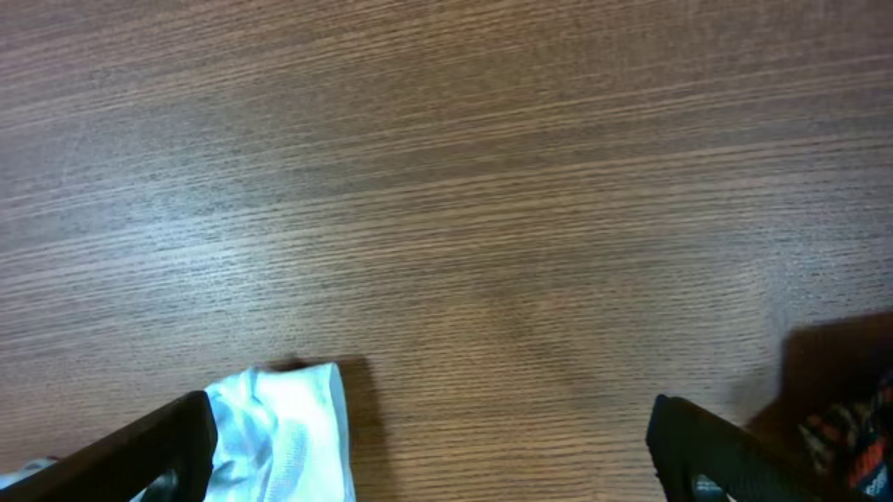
<question>Sideways, where's the cloth located at (844,432) compared to the fingertips (centimeters)? Use signs: + is right.</question>
<answer>+14.1</answer>
<question>Advance the TCP 2.5 centimetres along its approach direction: would it remain short of the cloth located at (844,432)?</question>
<answer>Yes</answer>
